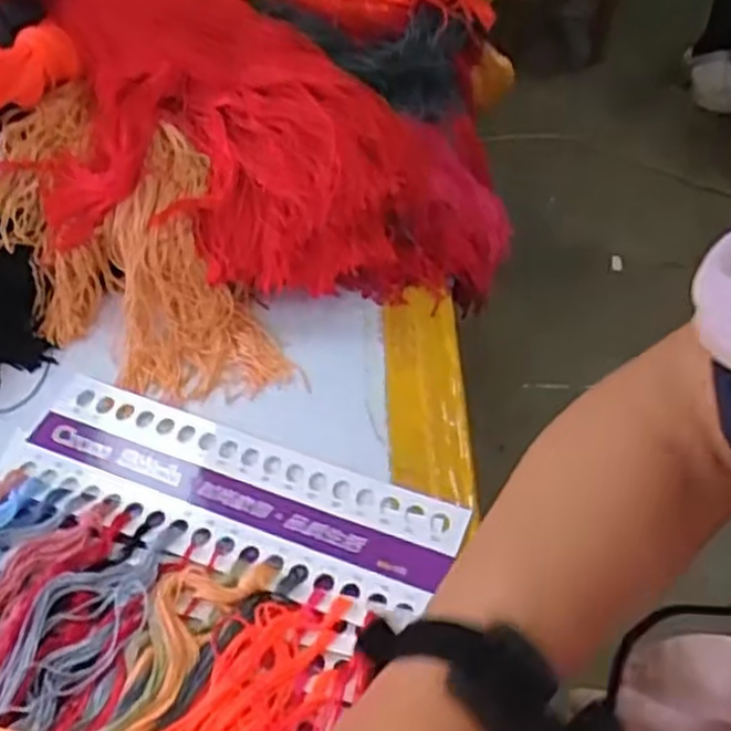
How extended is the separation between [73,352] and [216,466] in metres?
0.132

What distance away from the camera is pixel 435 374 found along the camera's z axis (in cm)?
49.3

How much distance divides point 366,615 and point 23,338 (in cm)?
27.7

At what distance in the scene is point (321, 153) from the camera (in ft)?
1.695

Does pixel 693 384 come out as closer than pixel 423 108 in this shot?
Yes

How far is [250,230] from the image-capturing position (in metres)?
0.497

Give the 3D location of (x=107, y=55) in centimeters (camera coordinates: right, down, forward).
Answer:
(-17.1, -20.4, 54.3)

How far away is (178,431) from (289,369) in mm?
78

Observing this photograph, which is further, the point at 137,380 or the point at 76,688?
the point at 137,380

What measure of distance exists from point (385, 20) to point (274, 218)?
0.279 meters

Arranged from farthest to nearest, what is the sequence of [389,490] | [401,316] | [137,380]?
1. [401,316]
2. [137,380]
3. [389,490]

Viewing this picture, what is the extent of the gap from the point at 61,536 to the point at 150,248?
0.615ft

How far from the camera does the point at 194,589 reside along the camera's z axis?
0.381 metres

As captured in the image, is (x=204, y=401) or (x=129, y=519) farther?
(x=204, y=401)

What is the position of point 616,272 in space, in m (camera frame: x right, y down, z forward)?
(0.455, -0.167, 1.574)

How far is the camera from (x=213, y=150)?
52.2cm

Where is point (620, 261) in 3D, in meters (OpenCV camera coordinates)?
(0.461, -0.187, 1.569)

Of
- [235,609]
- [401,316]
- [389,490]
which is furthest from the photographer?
[401,316]

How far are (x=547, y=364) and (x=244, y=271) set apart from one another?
1214mm

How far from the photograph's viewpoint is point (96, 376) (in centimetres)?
48.3

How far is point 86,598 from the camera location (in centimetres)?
38.1

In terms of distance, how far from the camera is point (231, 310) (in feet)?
1.687

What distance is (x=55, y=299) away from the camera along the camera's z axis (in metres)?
0.518
